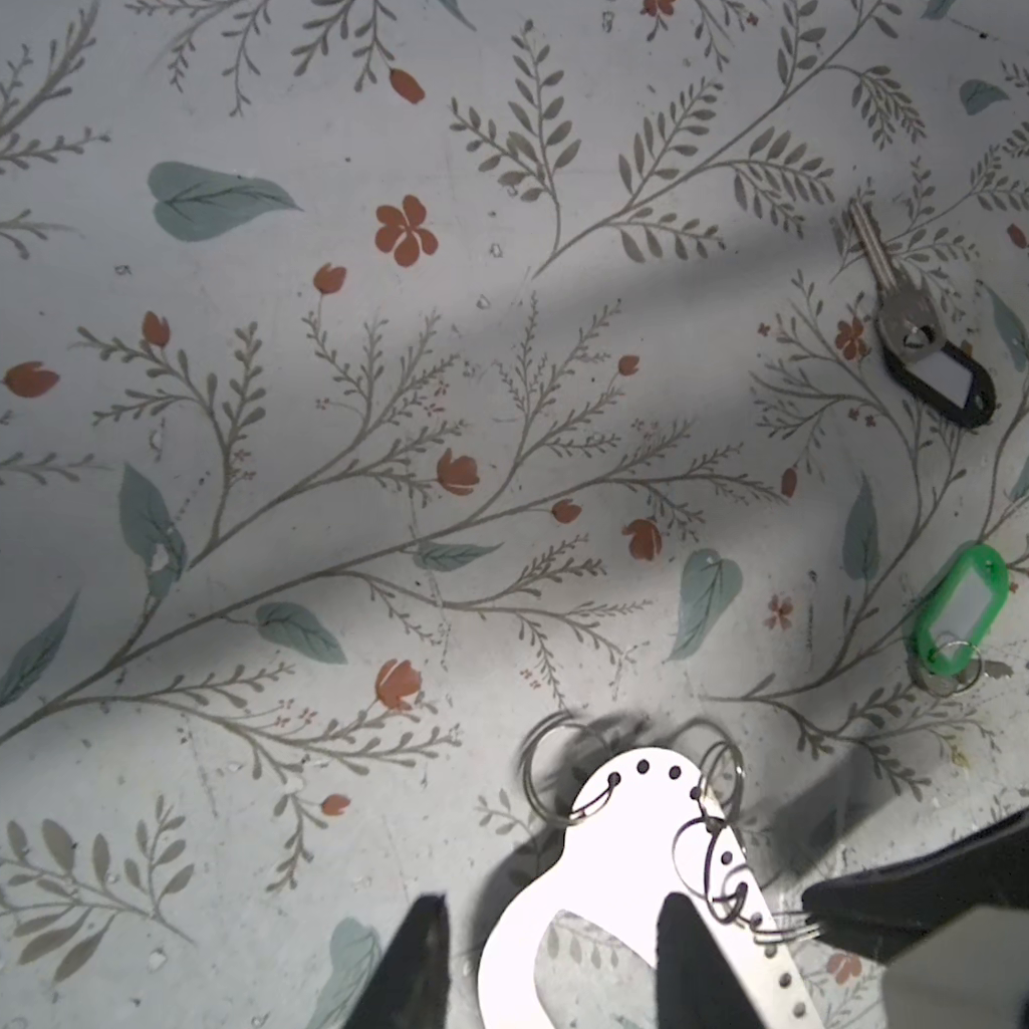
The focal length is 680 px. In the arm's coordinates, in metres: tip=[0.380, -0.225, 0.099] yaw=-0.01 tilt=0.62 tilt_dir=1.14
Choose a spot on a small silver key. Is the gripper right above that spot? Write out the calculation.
Small silver key: at (905, 310)
Where the gripper would land: (448, 790)
Gap right in the picture: about 0.148 m
Gap up in the picture: about 0.135 m
Picture right, in the arm's axes = (cos(yaw), sin(yaw)) = (cos(-0.01), sin(-0.01)) = (1.000, -0.010)
Picture up, in the arm's axes = (-sin(yaw), cos(yaw)) = (0.010, 1.000)
Move = gap right * picture right + gap up * picture up = 0.148 * (1.000, -0.010) + 0.135 * (0.010, 1.000) = (0.149, 0.134) m
New position = tip + move = (0.380, -0.225) + (0.149, 0.134) = (0.529, -0.091) m
Length of the move = sqrt(0.149^2 + 0.134^2) = 0.200 m
Lined up (within 0.02 m)? 0.200 >= 0.02, so no
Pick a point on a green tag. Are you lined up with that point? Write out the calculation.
Green tag: at (965, 603)
Where the gripper would land: (448, 790)
Gap right in the picture: about 0.172 m
Gap up in the picture: about 0.046 m
Picture right, in the arm's axes = (cos(yaw), sin(yaw)) = (cos(-0.01), sin(-0.01)) = (1.000, -0.010)
Picture up, in the arm's axes = (-sin(yaw), cos(yaw)) = (0.010, 1.000)
Move = gap right * picture right + gap up * picture up = 0.172 * (1.000, -0.010) + 0.046 * (0.010, 1.000) = (0.172, 0.044) m
New position = tip + move = (0.380, -0.225) + (0.172, 0.044) = (0.552, -0.181) m
Length of the move = sqrt(0.172^2 + 0.044^2) = 0.178 m
Lined up (within 0.02 m)? 0.178 >= 0.02, so no
